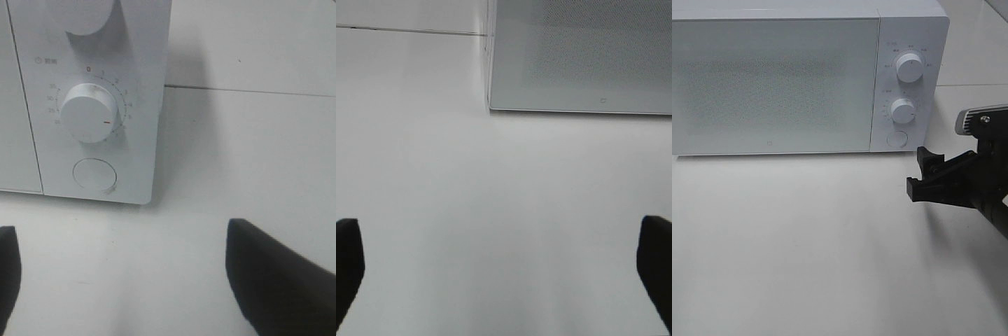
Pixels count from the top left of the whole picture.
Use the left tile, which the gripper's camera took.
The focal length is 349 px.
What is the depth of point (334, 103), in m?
0.491
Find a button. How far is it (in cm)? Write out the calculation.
Pixel: (93, 176)
Opposite edges: (73, 169), (116, 180)
Size in pixels = √((116 - 73)² + (180 - 169)²) = 44 px
Physical size ≈ 3.5 cm
Depth = focal length × physical size / size in pixels = 349 × 3.5 / 44 = 27.8 cm
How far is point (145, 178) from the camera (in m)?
0.272
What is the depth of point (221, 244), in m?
0.280
